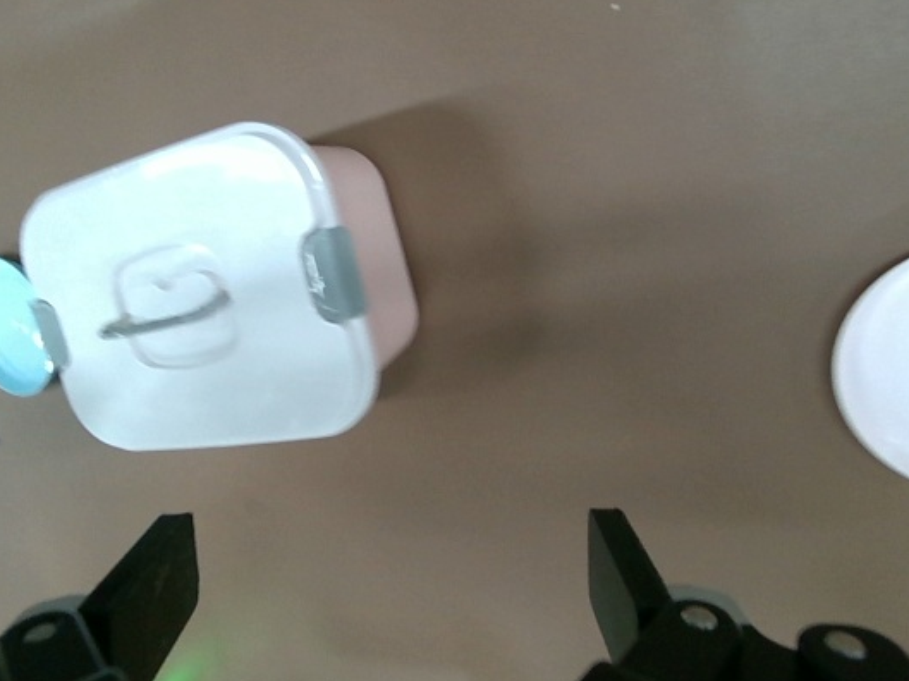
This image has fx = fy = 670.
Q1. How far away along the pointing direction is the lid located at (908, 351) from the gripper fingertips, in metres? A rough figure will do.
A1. about 0.29m

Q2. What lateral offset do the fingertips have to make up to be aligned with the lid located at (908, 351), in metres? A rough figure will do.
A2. right: 0.34m

